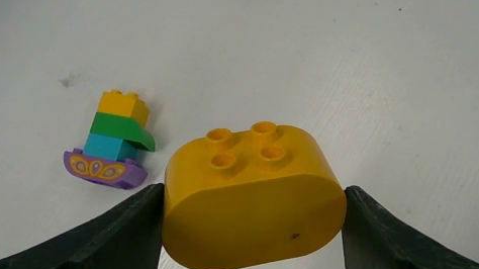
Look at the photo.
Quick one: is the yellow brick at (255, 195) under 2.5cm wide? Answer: No.
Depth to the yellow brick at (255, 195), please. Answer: Approximately 121mm.
